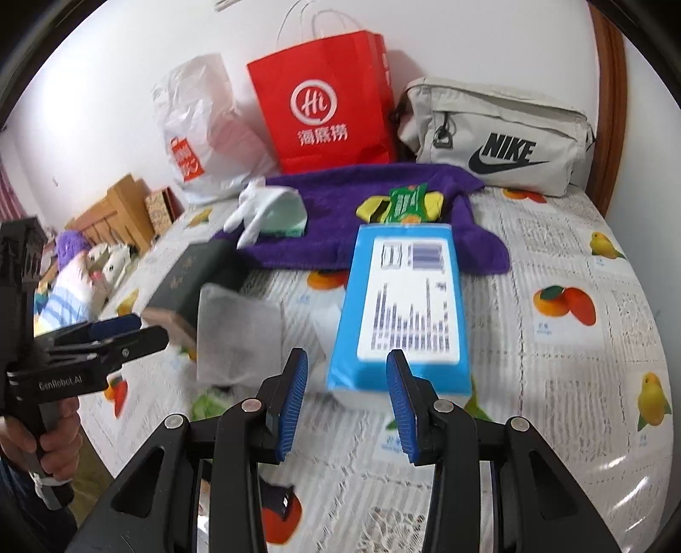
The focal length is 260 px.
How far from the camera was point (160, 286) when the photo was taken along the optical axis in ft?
0.81

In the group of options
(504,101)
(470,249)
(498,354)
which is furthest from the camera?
(504,101)

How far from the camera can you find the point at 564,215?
300 millimetres

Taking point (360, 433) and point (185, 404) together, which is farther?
point (185, 404)

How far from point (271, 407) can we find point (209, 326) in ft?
0.60

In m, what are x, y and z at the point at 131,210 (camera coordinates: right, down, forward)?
(-0.828, -0.304, 0.723)

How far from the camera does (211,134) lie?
1.242ft

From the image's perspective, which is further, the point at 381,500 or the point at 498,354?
the point at 498,354

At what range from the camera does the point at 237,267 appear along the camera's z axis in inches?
11.80

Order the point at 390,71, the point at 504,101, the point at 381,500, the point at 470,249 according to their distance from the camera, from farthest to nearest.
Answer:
the point at 390,71
the point at 504,101
the point at 470,249
the point at 381,500

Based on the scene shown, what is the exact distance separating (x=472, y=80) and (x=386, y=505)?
63.8 cm

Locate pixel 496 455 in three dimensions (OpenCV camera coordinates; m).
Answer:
(0.048, 0.053, 0.061)

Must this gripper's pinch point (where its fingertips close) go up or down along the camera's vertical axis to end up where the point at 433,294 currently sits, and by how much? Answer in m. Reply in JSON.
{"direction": "up", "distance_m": 0.033}

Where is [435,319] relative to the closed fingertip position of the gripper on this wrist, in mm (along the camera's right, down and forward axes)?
(58, -17, 36)

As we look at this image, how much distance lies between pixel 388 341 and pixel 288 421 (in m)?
0.10

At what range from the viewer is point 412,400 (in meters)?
0.08

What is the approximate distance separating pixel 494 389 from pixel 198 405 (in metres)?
0.24

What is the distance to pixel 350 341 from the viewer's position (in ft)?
0.55

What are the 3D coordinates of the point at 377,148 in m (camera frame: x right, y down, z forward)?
(0.054, -0.245, 0.407)

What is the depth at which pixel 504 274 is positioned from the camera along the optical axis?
250 mm

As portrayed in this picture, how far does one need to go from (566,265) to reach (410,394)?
30.1 centimetres

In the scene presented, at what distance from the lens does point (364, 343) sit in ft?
0.54

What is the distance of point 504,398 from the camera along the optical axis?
16.8 centimetres

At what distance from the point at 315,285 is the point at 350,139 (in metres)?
0.28

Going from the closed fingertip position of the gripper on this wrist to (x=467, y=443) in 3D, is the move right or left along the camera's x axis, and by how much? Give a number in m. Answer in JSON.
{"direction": "right", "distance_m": 0.033}

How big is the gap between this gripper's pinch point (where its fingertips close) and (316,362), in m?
0.10

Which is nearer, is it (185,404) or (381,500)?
(381,500)
